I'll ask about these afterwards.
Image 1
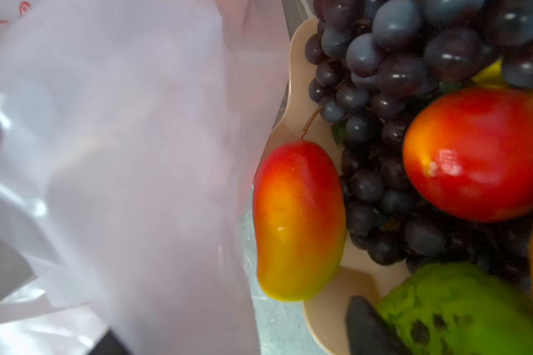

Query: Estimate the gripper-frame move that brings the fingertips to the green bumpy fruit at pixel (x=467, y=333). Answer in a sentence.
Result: In gripper coordinates, the offset from the fingertips to the green bumpy fruit at pixel (x=467, y=333) is 7cm to the right, 0cm down and 0cm back.
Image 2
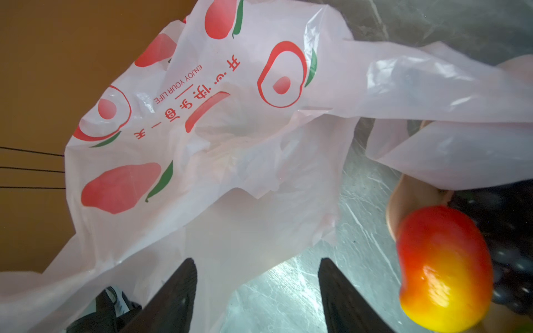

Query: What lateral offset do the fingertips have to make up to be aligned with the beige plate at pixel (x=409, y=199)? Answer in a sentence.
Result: The side offset from the fingertips to the beige plate at pixel (x=409, y=199) works out to 13cm to the right.
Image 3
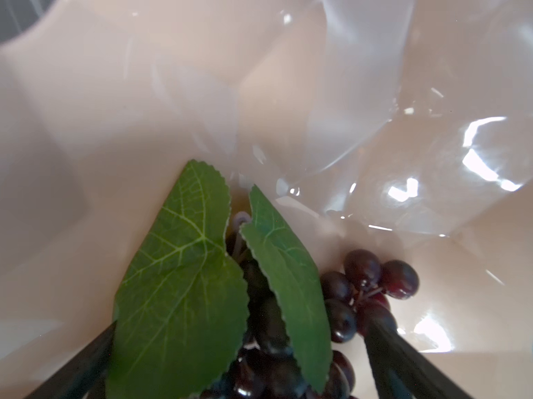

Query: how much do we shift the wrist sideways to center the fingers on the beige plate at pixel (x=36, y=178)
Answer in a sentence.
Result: The side-to-side move that centers the gripper on the beige plate at pixel (x=36, y=178) is 6cm to the left.
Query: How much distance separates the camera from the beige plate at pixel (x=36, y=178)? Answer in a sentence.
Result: The photo places the beige plate at pixel (x=36, y=178) at a depth of 6cm.
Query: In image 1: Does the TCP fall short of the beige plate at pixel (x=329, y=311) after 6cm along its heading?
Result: No.
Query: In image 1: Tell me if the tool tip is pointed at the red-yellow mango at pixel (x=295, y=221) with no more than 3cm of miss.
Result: Yes.
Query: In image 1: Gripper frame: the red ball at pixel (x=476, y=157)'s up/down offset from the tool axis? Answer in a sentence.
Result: To line the gripper up with the red ball at pixel (x=476, y=157) in its own frame, it must move 4cm up.
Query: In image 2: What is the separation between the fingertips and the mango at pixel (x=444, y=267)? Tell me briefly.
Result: Distance from the fingertips to the mango at pixel (x=444, y=267): 12cm.
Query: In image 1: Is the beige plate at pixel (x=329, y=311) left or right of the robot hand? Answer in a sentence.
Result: To line up with the beige plate at pixel (x=329, y=311), the gripper must shift right.
